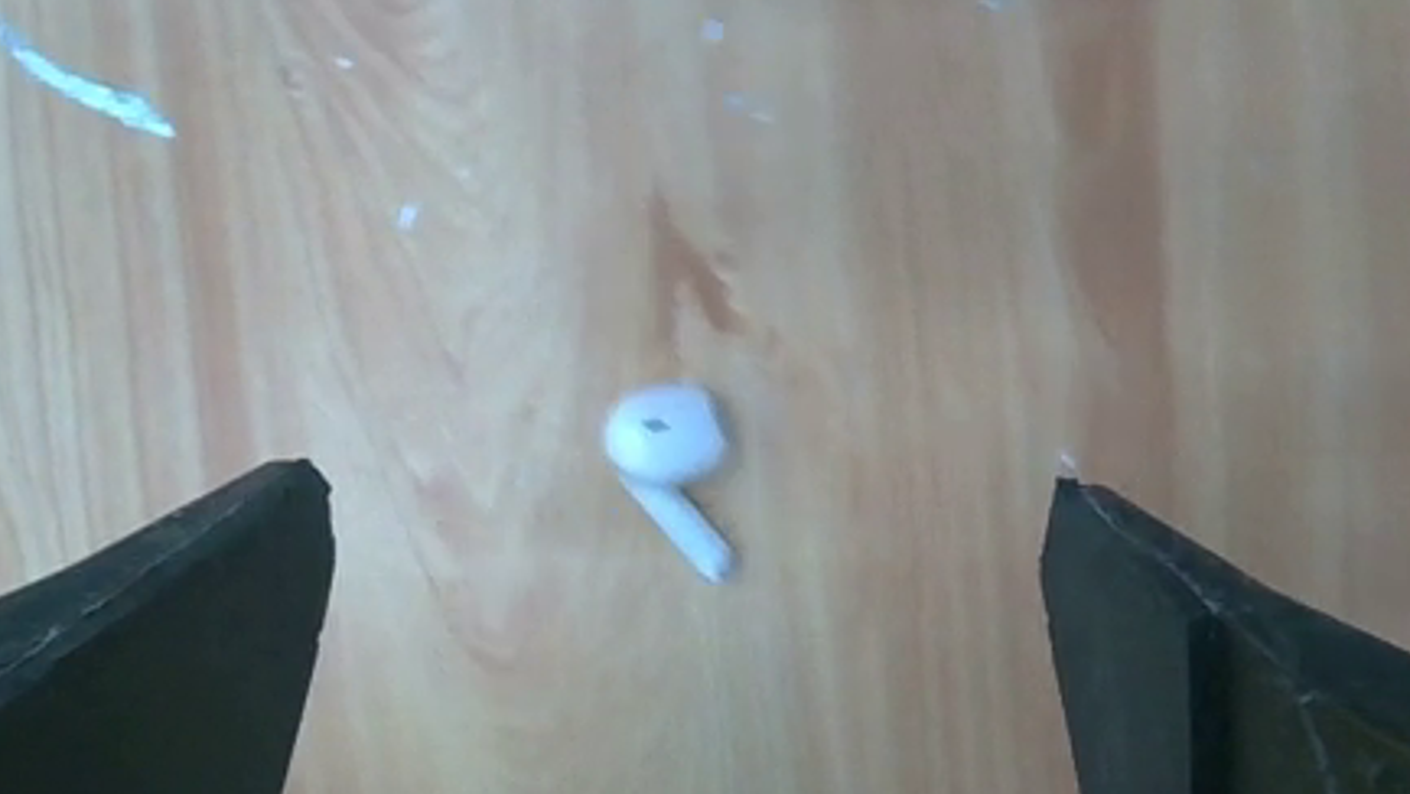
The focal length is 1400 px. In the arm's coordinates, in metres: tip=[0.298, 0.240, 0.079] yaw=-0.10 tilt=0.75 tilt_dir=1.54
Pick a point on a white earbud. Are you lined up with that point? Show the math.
White earbud: pixel (665, 447)
Spot straight below the gripper: (724, 408)
Offset right in the image ≈ -0.008 m
Offset up in the image ≈ -0.006 m
Image right, in the arm's axes = (cos(yaw), sin(yaw)) = (cos(-0.10), sin(-0.10)) = (0.995, -0.100)
Image up, in the arm's axes = (-sin(yaw), cos(yaw)) = (0.100, 0.995)
Move = offset right × image right + offset up × image up = -0.008 × (0.995, -0.100) + (-0.006) × (0.100, 0.995) = (-0.009, -0.005) m
New position = tip + move = (0.298, 0.240) + (-0.009, -0.005) = (0.289, 0.235) m
Length of the move = √((-0.009)² + (-0.005)²) = 0.010 m
Lined up (within 0.02 m)? 0.010 < 0.02, so yes
